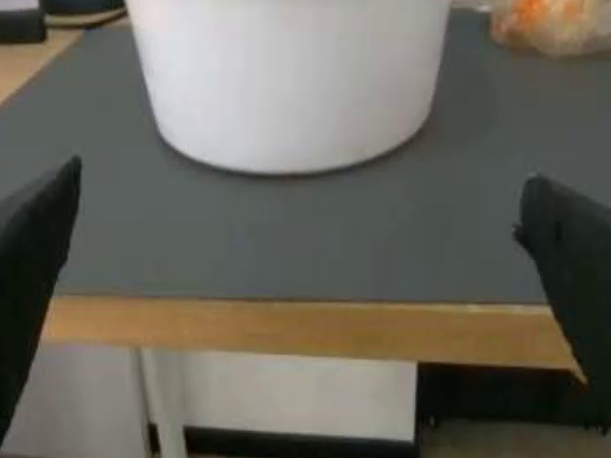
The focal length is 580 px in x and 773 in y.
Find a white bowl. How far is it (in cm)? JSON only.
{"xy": [288, 23], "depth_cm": 28.6}
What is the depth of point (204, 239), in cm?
29.5
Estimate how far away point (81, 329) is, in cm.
28.3
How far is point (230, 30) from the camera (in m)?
0.294
